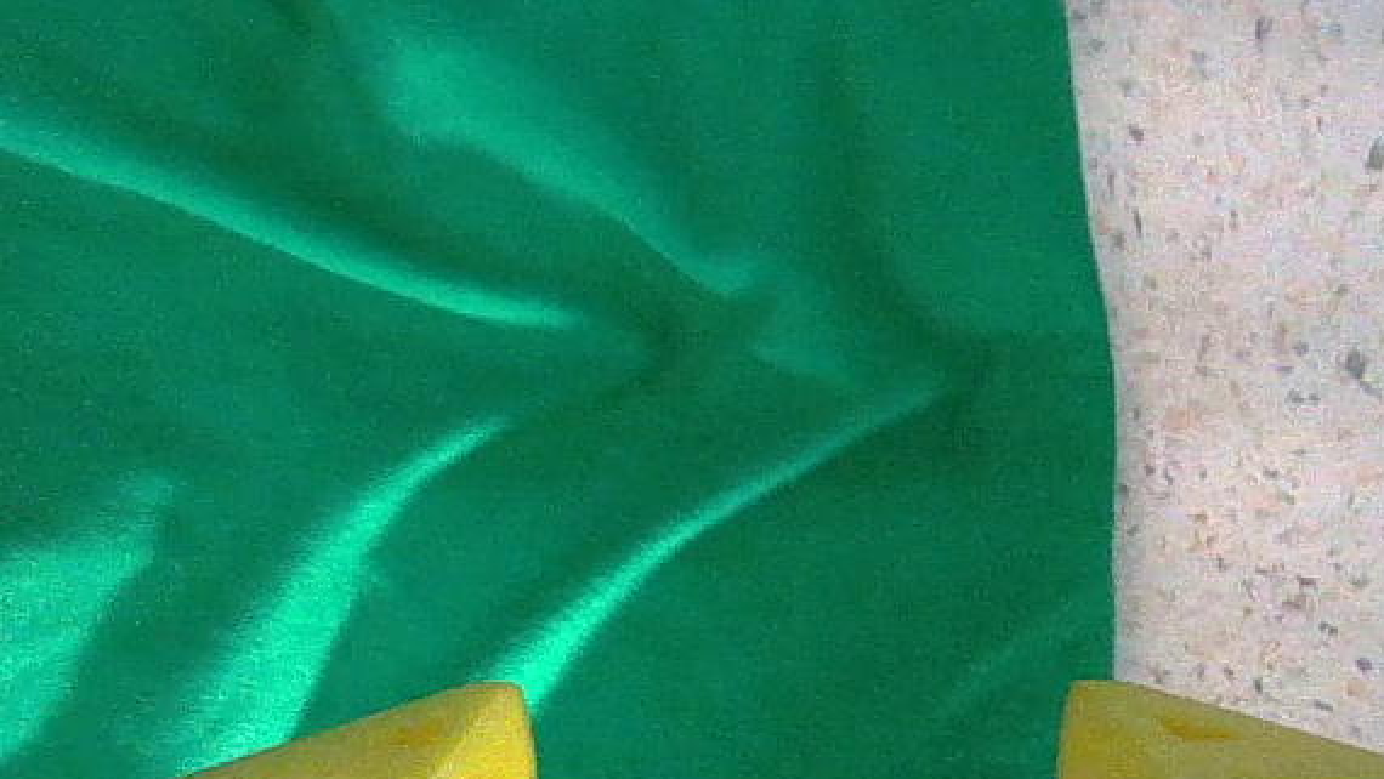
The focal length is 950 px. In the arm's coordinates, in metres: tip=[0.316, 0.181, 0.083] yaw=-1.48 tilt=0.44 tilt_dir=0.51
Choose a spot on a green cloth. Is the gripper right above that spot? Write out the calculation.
Green cloth: at (547, 260)
Going straight down, the gripper lands at: (867, 569)
Gap right in the picture ≈ -0.053 m
Gap up in the picture ≈ 0.050 m
Picture right, in the arm's axes = (cos(yaw), sin(yaw)) = (cos(-1.48), sin(-1.48)) = (0.091, -0.996)
Picture up, in the arm's axes = (-sin(yaw), cos(yaw)) = (0.996, 0.091)
Move = gap right × picture right + gap up × picture up = -0.053 × (0.091, -0.996) + 0.050 × (0.996, 0.091) = (0.045, 0.057) m
Goal = tip + move = (0.316, 0.181) + (0.045, 0.057) = (0.361, 0.238) m
Length of the move = √(0.045² + 0.057²) = 0.073 m
Lined up (within 0.02 m)? 0.073 ≥ 0.02, so no
